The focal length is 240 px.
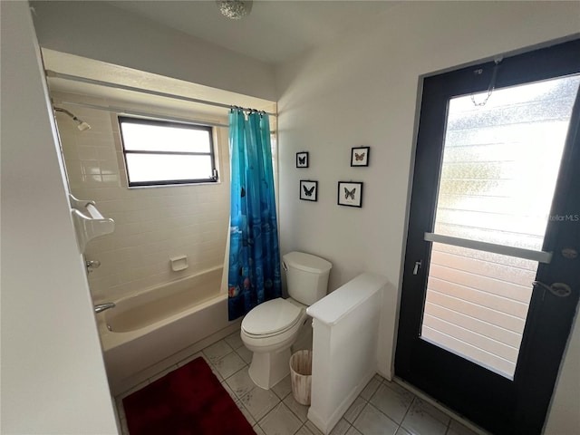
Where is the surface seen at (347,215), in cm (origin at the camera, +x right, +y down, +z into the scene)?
(43, -2, 174)

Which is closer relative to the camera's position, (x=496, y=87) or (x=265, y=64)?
(x=496, y=87)

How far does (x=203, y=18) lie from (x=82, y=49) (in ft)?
2.18

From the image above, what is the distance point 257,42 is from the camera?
166cm

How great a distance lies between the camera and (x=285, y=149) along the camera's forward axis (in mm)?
2111

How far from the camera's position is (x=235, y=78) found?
1.80m

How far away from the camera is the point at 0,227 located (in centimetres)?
46

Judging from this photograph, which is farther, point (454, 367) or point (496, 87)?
point (454, 367)

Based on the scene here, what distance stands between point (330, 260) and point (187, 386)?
1.39m

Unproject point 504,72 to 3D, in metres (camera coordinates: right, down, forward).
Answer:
(0.99, -0.67, 1.09)

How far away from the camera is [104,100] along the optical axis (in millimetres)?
1935

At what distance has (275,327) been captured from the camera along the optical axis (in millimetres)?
1585

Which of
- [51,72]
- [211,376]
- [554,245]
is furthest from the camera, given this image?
[211,376]

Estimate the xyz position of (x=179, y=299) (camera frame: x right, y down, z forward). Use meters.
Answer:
(-1.15, 0.86, 2.46)

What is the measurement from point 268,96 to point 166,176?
1.28 m

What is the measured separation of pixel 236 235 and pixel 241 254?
0.59 feet

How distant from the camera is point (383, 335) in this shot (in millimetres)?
1689

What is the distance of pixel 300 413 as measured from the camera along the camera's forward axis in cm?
148

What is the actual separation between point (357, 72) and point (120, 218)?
224 centimetres

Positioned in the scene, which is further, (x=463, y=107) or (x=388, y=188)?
(x=388, y=188)

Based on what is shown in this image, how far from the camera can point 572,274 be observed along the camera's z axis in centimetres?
104

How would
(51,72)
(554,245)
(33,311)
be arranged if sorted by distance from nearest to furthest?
(33,311) → (554,245) → (51,72)

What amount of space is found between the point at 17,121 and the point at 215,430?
1739 mm
